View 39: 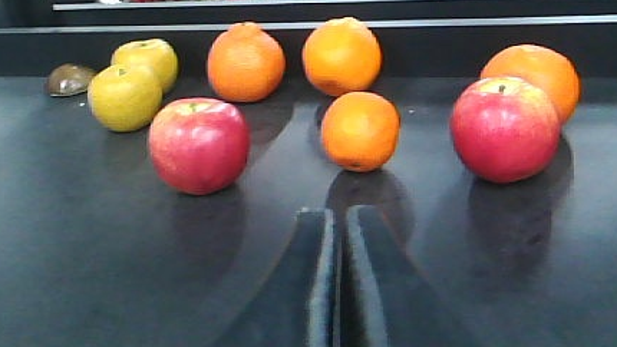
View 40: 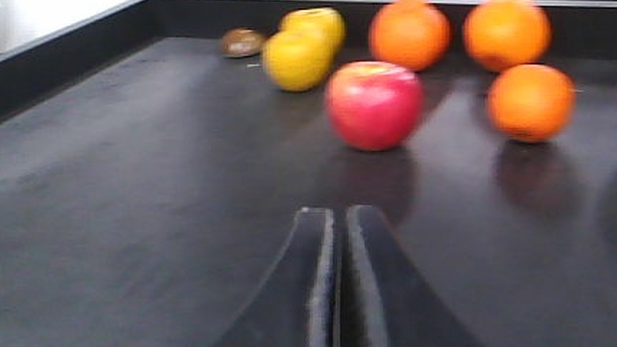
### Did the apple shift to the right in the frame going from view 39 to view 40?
yes

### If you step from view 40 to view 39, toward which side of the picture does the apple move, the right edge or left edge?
left edge

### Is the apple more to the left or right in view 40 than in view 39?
right

